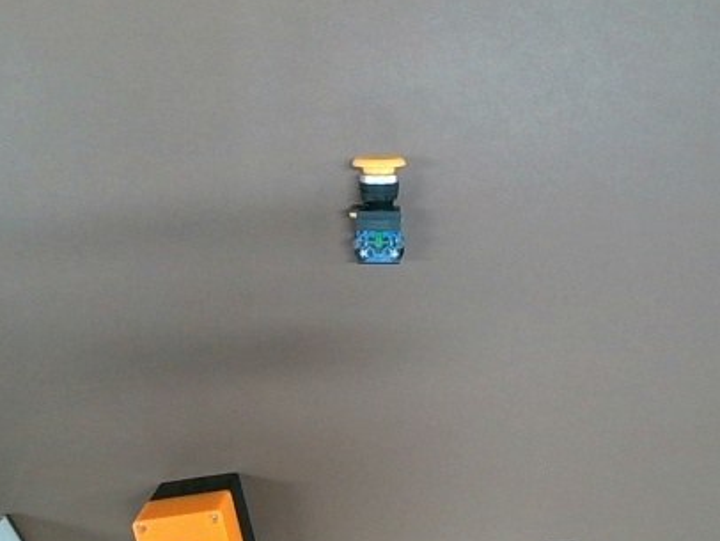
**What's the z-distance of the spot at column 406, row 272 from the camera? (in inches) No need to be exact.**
21 in

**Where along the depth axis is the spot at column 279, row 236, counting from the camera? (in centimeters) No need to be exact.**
54 cm

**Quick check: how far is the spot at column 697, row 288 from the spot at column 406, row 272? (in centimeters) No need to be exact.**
23 cm

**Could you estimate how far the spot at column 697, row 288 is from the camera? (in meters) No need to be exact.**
0.53 m

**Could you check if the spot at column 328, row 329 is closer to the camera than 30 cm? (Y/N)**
N

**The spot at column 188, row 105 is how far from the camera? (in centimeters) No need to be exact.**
52 cm

